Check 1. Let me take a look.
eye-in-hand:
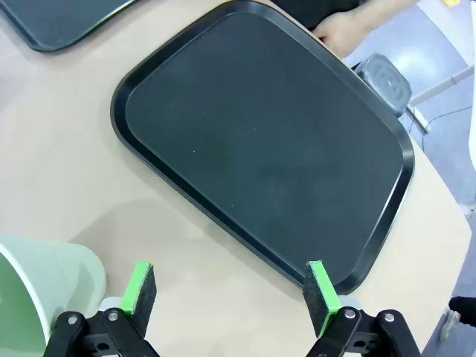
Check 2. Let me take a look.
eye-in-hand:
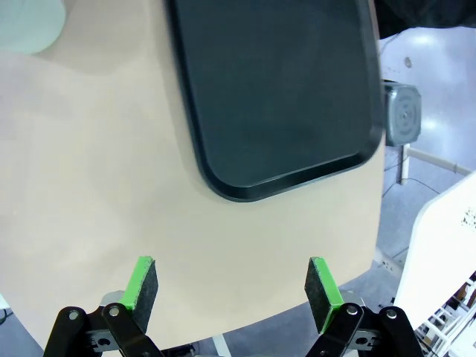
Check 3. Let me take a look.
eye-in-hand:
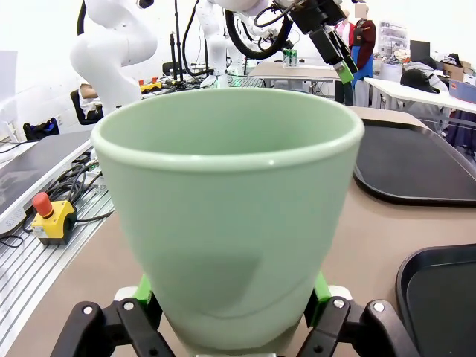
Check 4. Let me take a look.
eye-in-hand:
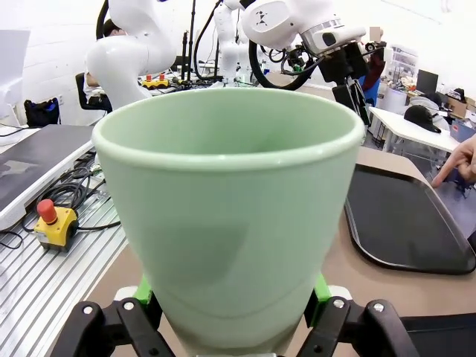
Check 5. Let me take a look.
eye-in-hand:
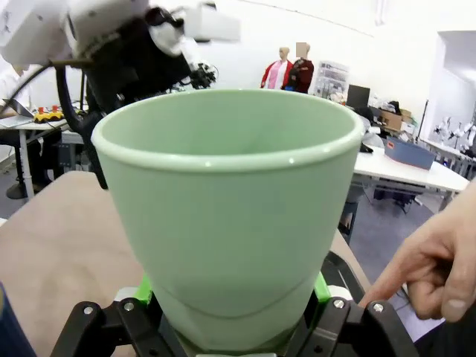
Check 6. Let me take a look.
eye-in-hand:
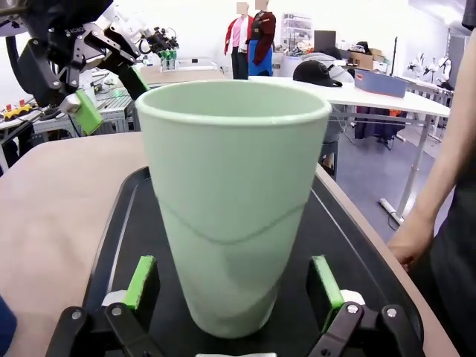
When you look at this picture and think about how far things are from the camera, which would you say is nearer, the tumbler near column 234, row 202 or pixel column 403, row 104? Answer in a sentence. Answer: Measured from the camera, the closer of the tumbler near column 234, row 202 and pixel column 403, row 104 is the tumbler near column 234, row 202.
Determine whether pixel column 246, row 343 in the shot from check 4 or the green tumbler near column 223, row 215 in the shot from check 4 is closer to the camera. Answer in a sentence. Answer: Of the two, pixel column 246, row 343 in the shot from check 4 and the green tumbler near column 223, row 215 in the shot from check 4, the one nearest the camera is the green tumbler near column 223, row 215 in the shot from check 4.
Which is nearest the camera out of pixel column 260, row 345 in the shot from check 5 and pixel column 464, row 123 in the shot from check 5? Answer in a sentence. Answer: Between pixel column 260, row 345 in the shot from check 5 and pixel column 464, row 123 in the shot from check 5, the lens is nearest to pixel column 260, row 345 in the shot from check 5.
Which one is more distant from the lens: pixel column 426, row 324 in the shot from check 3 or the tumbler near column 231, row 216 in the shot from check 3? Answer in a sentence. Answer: Of pixel column 426, row 324 in the shot from check 3 and the tumbler near column 231, row 216 in the shot from check 3, the camera is farther from pixel column 426, row 324 in the shot from check 3.
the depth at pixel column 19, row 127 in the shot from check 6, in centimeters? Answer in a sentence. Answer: Pixel column 19, row 127 in the shot from check 6 appears at a camera distance of 149.0 cm.
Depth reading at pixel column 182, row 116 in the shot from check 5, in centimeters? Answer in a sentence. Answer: From the lens, pixel column 182, row 116 in the shot from check 5 is about 11.2 cm away.
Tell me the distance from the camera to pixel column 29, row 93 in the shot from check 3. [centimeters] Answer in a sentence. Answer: From where the picture was taken, pixel column 29, row 93 in the shot from check 3 is about 223.7 cm away.
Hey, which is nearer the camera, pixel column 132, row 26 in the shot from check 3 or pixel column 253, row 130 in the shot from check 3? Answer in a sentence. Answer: Out of pixel column 132, row 26 in the shot from check 3 and pixel column 253, row 130 in the shot from check 3, closest to the camera is pixel column 253, row 130 in the shot from check 3.
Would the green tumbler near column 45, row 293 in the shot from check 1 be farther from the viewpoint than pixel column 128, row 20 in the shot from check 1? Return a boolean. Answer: False
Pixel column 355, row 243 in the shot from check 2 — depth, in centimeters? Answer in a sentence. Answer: The image puts pixel column 355, row 243 in the shot from check 2 at a depth of 41.3 cm.
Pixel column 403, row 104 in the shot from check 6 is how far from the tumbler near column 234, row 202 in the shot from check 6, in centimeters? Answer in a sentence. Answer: Measured point to point, the tumbler near column 234, row 202 in the shot from check 6 and pixel column 403, row 104 in the shot from check 6 are 127.4 cm apart.
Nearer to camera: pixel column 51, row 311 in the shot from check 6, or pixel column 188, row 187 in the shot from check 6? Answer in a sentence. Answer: Of pixel column 51, row 311 in the shot from check 6 and pixel column 188, row 187 in the shot from check 6, nearest the camera position is pixel column 188, row 187 in the shot from check 6.
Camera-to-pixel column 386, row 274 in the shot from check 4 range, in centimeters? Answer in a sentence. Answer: Looking through the camera, pixel column 386, row 274 in the shot from check 4 is about 32.4 cm away.
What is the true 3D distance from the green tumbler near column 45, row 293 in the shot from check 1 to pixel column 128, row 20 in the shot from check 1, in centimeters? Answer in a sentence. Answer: The 3D distance between the green tumbler near column 45, row 293 in the shot from check 1 and pixel column 128, row 20 in the shot from check 1 comes to 32.1 cm.
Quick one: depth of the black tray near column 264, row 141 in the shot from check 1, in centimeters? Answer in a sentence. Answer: By my estimate, the black tray near column 264, row 141 in the shot from check 1 is 28.3 cm from the camera.
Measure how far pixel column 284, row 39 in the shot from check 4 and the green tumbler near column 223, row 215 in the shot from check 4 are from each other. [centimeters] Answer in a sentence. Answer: From pixel column 284, row 39 in the shot from check 4 to the green tumbler near column 223, row 215 in the shot from check 4 it is 48.0 cm.
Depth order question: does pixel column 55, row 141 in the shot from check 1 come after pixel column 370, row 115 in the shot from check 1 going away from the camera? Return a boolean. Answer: False
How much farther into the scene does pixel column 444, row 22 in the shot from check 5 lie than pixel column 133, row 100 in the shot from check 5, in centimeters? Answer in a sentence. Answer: The camera's distance to pixel column 444, row 22 in the shot from check 5 is greater than its distance to pixel column 133, row 100 in the shot from check 5 by 256.3 cm.
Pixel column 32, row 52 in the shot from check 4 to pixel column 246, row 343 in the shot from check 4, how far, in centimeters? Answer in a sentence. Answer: Measured point to point, pixel column 32, row 52 in the shot from check 4 and pixel column 246, row 343 in the shot from check 4 are 335.9 cm apart.
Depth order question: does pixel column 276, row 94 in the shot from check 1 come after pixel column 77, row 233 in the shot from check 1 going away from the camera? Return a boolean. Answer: True
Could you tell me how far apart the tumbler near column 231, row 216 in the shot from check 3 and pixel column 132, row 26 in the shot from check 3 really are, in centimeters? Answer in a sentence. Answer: Between the tumbler near column 231, row 216 in the shot from check 3 and pixel column 132, row 26 in the shot from check 3, the distance is 69.8 cm.
